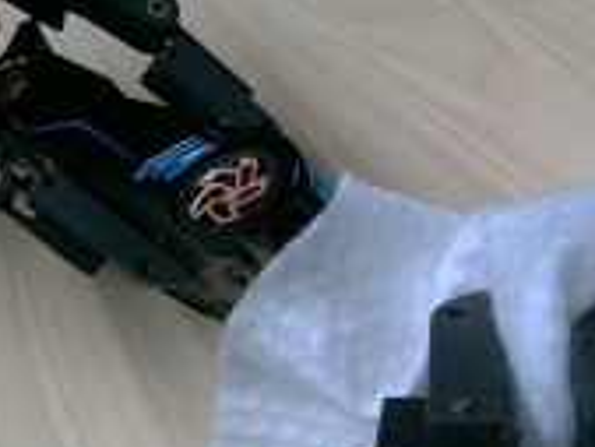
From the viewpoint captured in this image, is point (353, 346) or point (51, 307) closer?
point (353, 346)

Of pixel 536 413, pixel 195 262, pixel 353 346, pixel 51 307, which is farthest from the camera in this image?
pixel 51 307

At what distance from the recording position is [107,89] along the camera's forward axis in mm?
200

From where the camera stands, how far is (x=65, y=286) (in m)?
0.26

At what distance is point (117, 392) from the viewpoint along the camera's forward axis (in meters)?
0.22

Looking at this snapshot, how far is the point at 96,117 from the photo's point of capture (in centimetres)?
19.1

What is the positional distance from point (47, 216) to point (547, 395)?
13.4 centimetres

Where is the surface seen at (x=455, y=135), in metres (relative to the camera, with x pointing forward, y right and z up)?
(0.235, 0.049, 0.027)

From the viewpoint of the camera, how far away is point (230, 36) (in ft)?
1.07

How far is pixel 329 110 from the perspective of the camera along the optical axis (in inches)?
10.56

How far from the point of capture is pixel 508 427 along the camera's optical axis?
69 mm

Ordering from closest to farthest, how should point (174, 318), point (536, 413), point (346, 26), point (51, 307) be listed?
1. point (536, 413)
2. point (174, 318)
3. point (51, 307)
4. point (346, 26)

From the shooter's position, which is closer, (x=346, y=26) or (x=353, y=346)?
(x=353, y=346)

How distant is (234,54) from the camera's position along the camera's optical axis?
315 millimetres

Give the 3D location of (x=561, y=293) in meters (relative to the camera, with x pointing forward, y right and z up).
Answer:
(0.090, 0.033, -0.009)

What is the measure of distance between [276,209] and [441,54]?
13.5cm

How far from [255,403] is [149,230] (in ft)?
0.25

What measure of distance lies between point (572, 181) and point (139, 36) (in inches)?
4.60

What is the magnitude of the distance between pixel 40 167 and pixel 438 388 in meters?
0.14

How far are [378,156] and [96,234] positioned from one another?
95 mm

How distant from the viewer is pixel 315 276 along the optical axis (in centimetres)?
11.6

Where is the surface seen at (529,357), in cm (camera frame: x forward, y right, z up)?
(8.5, 2.7, -1.5)

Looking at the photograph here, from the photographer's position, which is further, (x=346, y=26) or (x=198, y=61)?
(x=346, y=26)
